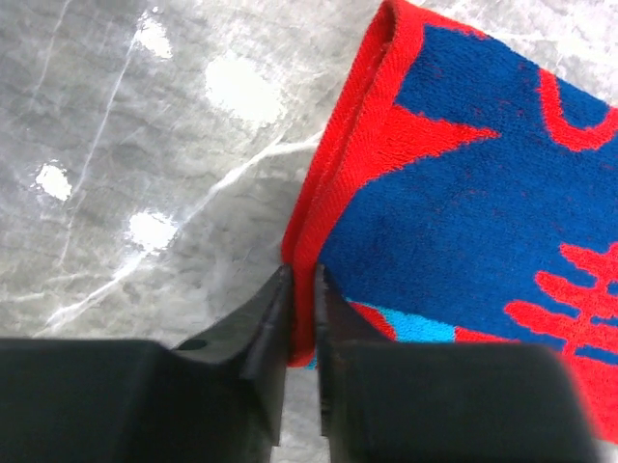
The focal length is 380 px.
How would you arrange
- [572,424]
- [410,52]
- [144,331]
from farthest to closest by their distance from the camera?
1. [144,331]
2. [410,52]
3. [572,424]

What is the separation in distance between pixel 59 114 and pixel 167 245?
0.190ft

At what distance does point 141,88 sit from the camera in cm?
13.2

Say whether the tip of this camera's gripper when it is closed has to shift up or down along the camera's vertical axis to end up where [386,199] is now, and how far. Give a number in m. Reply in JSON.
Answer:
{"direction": "up", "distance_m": 0.030}

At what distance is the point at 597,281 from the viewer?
0.529 ft

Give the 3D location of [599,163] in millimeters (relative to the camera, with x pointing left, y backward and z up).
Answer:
(-113, -150, 26)

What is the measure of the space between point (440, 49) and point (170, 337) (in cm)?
14.7

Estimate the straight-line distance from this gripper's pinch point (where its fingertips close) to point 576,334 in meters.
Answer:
0.124

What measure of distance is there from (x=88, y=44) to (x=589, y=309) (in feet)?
0.728

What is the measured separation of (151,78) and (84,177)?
0.043 meters

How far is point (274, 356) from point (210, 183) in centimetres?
7.6

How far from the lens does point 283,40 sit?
0.449 feet

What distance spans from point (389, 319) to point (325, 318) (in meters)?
0.065

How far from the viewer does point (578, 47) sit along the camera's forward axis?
0.509 ft

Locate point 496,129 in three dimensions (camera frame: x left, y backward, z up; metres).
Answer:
(-0.068, -0.141, 0.037)

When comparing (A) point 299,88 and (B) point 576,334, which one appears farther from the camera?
(B) point 576,334

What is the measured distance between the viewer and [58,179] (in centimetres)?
13.3

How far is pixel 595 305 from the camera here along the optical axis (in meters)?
0.163

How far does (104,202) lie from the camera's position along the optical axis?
0.137 meters

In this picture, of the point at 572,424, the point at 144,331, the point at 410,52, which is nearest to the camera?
the point at 572,424

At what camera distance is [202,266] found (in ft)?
0.481

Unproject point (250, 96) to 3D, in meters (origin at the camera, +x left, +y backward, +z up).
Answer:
(0.024, -0.139, 0.049)

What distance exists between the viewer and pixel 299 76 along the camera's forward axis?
140 mm

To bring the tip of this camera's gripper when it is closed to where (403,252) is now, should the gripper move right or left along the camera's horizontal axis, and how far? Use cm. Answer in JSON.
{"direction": "right", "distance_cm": 3.9}

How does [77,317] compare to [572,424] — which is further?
[77,317]

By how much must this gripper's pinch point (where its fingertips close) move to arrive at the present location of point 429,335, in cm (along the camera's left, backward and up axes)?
(-5.1, -0.4, -2.4)

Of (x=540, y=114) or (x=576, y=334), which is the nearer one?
(x=540, y=114)
